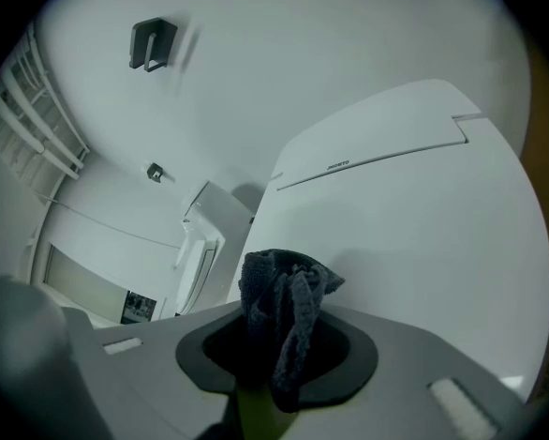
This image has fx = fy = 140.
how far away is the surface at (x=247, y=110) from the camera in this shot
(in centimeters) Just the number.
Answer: 43.4
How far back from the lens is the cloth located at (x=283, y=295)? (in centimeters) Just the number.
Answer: 7.5
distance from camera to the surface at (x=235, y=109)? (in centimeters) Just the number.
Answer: 44.1
